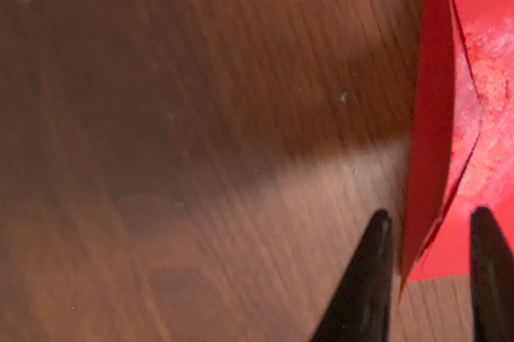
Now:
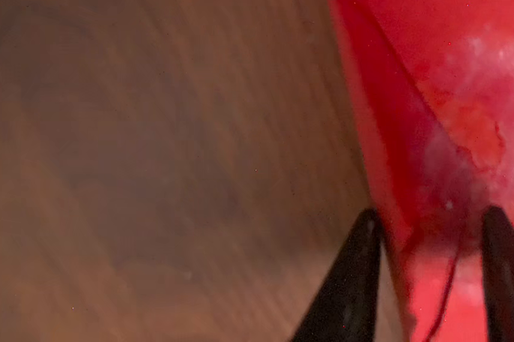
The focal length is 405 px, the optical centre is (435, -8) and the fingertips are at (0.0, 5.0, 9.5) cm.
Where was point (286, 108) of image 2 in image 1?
[276, 53]
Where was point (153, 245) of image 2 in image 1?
[151, 177]
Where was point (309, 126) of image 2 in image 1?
[293, 67]
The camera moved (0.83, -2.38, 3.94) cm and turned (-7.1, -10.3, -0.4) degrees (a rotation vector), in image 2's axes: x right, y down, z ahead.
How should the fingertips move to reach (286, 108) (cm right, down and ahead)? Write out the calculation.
Same point in image 1: (276, 53)
Lens distortion: small
Without the rotation = (276, 53) rotated by (7.1, 10.3, 0.4) degrees = (356, 0)
Shift in y = 0 - 108 = -108 px
Pixels from centre = 0 - (-8) = 8 px
Depth = (focal length * move down - pixels from centre * move ahead) / shift = (405 * (-2.38) - 8 * 3.94) / (-108) = (-963.9 - 31.52) / (-108) = -995.42 / (-108) = 9.2 cm
Right of the camera = (x - centre x) * depth / focal length = (286 - 435) * 9.2 / 405 = -3.4 cm
Down from the camera = (y - centre y) * depth / focal length = (108 - (-8)) * 9.2 / 405 = 2.6 cm
From the fingertips = (right, down, depth) - fingertips = (-3.4, 2.6, 9.2) - (0.0, 5.0, 9.5) = (-3.4, -2.4, -0.3) cm
Is that point where the fingertips would close? no
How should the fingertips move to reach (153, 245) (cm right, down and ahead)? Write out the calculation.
Same point in image 1: (151, 177)
Lens distortion: small
Without the rotation = (151, 177) rotated by (7.1, 10.3, 0.4) degrees = (257, 103)
Shift in y = 103 - 245 = -142 px
Pixels from centre = 103 - (-8) = 111 px
Depth = (focal length * move down - pixels from centre * move ahead) / shift = (405 * (-2.38) - 111 * 3.94) / (-142) = (-963.9 - 437.34) / (-142) = -1401.24 / (-142) = 9.9 cm
Right of the camera: about -6.9 cm
Down from the camera: about 5.8 cm
From the fingertips = (right, down, depth) - fingertips = (-6.9, 5.8, 9.9) - (0.0, 5.0, 9.5) = (-6.9, 0.8, 0.4) cm
Is that point where the fingertips would close? no
